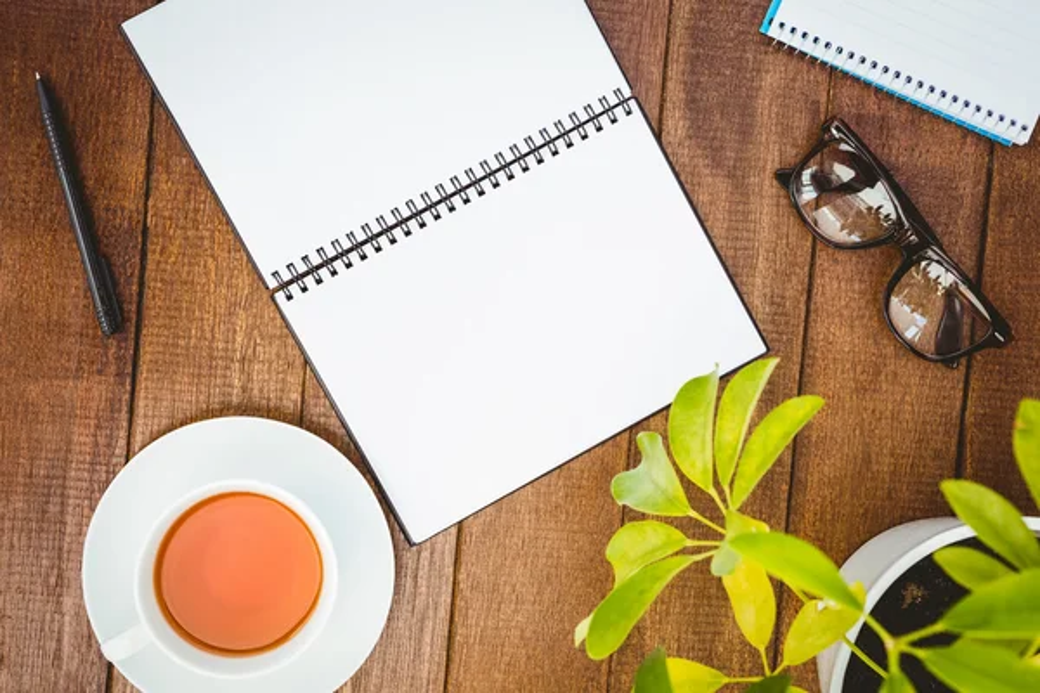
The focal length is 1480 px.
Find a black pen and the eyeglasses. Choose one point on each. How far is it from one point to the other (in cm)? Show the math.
Black pen: at (78, 222), depth ≈ 72.6 cm
Eyeglasses: at (895, 220), depth ≈ 75.4 cm
Difference across the image ≈ 40.8 cm
Depth difference = 75.4 - 72.6 = 2.8 cm
Straight-line distance = √(difference across the image² + depth difference²) = √(40.8² + 2.8²) = 40.9 cm
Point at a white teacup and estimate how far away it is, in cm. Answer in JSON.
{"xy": [184, 648], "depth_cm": 69.2}
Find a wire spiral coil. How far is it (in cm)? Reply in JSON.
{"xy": [451, 196], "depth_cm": 74.2}
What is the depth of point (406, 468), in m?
0.740
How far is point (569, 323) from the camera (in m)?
0.748
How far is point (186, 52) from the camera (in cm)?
73.1
